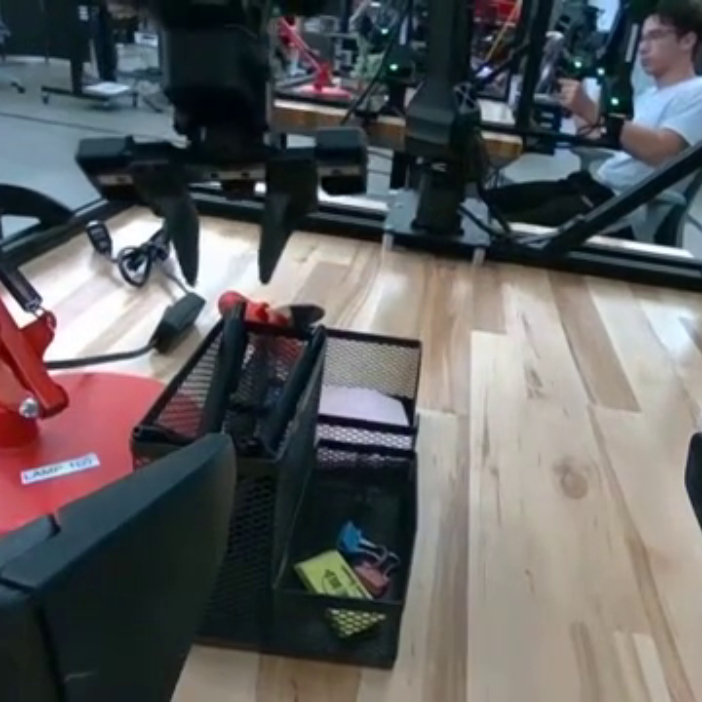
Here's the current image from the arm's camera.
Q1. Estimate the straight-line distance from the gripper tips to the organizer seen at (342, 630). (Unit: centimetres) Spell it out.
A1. eighteen centimetres

